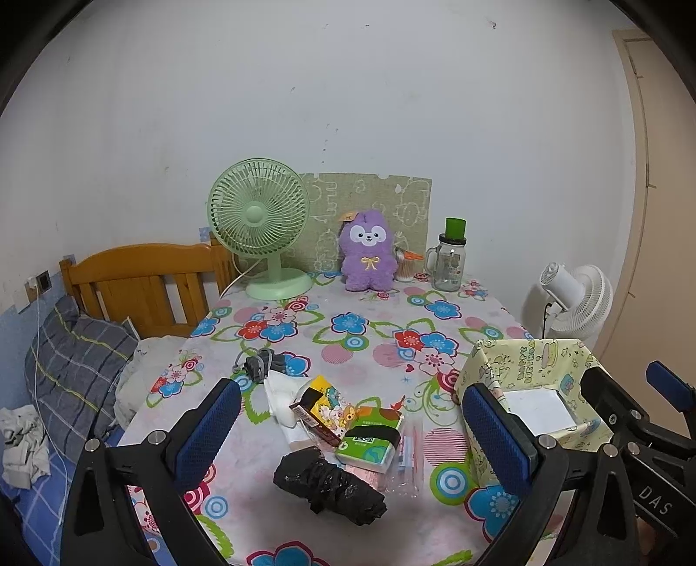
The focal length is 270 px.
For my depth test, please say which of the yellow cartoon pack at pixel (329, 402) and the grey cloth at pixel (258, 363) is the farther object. the grey cloth
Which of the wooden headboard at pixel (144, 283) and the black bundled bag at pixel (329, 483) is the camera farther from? The wooden headboard, by depth.
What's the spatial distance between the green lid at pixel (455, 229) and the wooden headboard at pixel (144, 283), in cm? roughly 99.1 cm
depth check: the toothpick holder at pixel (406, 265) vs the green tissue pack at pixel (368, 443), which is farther The toothpick holder lies farther out.
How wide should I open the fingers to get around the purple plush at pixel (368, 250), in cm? I'd estimate 13.3 cm.
